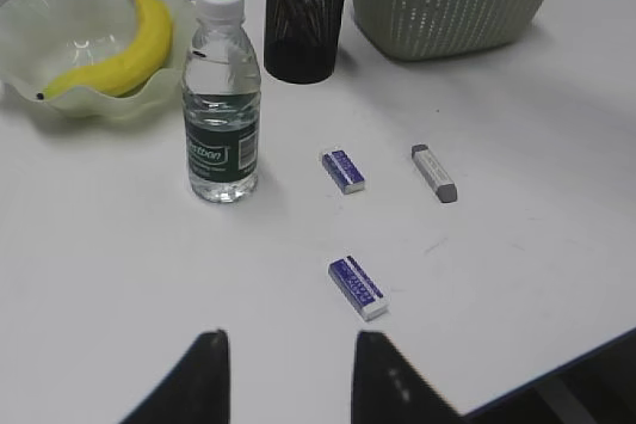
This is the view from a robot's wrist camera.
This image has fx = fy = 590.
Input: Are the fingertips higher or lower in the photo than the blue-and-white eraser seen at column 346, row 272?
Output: lower
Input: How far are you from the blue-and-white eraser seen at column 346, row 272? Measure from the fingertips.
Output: about 31.5cm
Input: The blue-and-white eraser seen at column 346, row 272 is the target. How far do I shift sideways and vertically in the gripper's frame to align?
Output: right: 4.7cm, then down: 12.1cm
